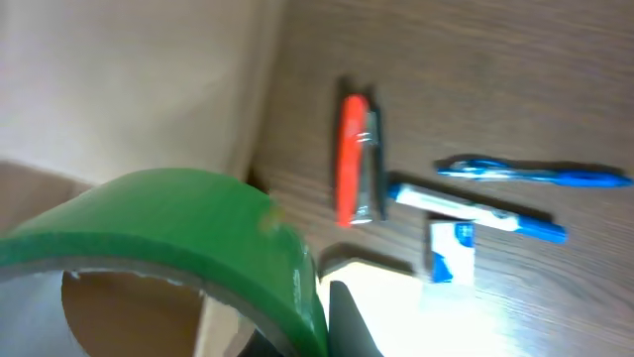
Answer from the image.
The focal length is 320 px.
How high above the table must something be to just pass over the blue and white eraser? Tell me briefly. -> Its top is 16 mm up.
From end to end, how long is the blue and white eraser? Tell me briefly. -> close to 50 mm
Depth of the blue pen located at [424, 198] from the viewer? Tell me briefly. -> The depth is 254 mm.
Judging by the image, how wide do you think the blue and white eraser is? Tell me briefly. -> Around 32 mm, I'd say.
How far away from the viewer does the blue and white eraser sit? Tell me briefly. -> Roughly 256 mm from the viewpoint.
